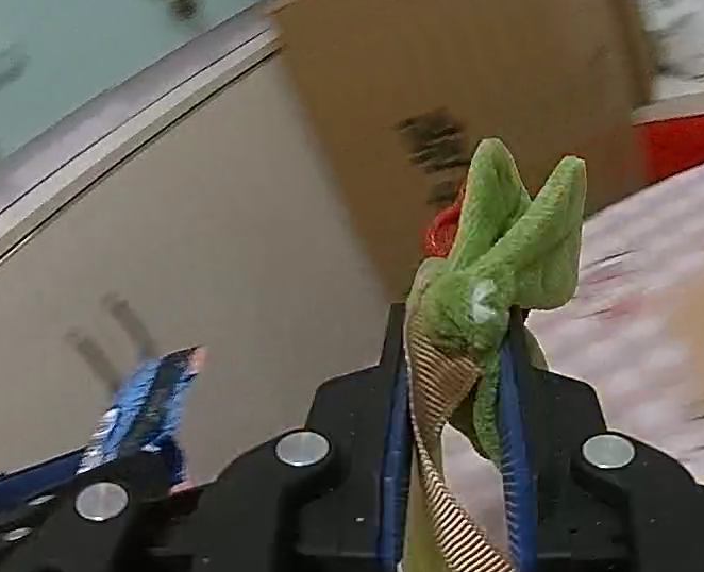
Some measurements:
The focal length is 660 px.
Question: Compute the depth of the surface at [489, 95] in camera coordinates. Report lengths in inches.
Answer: Approx. 34.1in

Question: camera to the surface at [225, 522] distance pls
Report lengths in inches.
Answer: Approx. 2.9in

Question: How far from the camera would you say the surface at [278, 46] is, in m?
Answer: Approx. 1.028m

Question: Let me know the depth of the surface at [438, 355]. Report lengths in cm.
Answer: Approx. 12.0cm

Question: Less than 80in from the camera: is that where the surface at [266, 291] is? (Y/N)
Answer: Y

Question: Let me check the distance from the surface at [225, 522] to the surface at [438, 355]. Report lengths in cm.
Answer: Approx. 5.8cm

